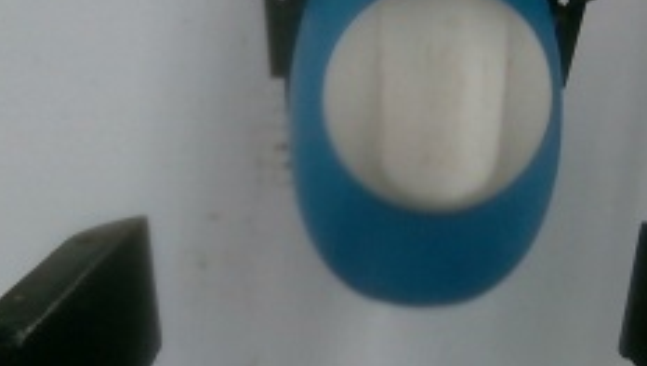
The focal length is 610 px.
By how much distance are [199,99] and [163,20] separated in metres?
0.055

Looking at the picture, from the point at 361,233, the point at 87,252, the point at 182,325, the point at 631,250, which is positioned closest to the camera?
the point at 87,252

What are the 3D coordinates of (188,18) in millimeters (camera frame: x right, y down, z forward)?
(-86, -104, 396)

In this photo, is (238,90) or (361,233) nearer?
(361,233)

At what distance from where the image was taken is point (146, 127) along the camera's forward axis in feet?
1.306

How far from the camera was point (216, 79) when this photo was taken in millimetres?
393

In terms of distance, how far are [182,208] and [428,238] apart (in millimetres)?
310

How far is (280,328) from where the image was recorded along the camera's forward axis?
385mm

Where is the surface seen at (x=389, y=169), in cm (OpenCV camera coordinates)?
(0.9, -0.2, 8.8)

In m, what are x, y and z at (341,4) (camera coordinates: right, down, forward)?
(0.003, -0.031, 0.109)

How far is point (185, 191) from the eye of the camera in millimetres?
394

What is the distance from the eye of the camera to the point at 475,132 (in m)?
0.085

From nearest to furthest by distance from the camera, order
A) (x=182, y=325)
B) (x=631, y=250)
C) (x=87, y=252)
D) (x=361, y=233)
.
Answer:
1. (x=87, y=252)
2. (x=361, y=233)
3. (x=631, y=250)
4. (x=182, y=325)

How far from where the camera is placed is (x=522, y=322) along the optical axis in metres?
0.367

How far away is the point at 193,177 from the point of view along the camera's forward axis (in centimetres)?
39.4

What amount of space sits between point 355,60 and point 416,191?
21 millimetres

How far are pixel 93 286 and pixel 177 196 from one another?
0.321m

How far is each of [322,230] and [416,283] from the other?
0.067ft

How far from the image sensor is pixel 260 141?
0.388 meters

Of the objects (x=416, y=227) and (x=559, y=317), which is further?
(x=559, y=317)

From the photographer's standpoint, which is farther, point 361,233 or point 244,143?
point 244,143

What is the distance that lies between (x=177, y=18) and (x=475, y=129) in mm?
346

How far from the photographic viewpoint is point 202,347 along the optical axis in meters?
0.391
